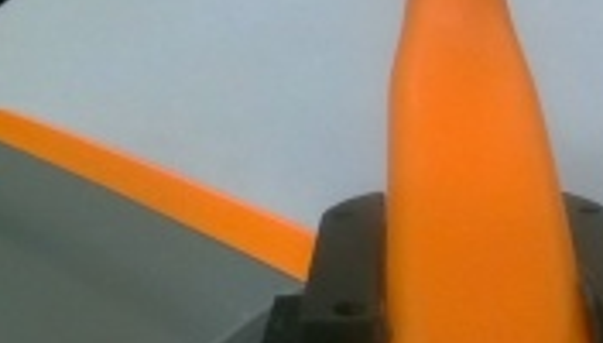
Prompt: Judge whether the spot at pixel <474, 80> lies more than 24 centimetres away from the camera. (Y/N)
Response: N.

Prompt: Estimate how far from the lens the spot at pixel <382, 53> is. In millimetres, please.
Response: 248 millimetres.

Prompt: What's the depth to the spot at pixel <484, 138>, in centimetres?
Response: 10.2 centimetres.

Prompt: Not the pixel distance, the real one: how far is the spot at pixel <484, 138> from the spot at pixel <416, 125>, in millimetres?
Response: 12 millimetres.

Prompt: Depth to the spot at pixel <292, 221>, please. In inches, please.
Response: 8.1 inches.

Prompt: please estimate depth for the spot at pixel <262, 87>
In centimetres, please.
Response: 25.8 centimetres.

